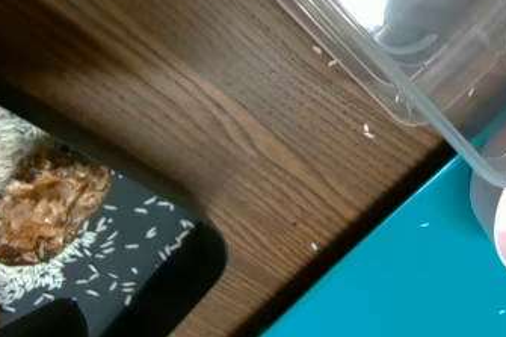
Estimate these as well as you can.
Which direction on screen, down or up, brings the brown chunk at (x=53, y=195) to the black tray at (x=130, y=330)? down
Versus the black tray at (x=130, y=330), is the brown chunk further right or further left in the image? left
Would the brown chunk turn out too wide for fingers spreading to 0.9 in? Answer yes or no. yes
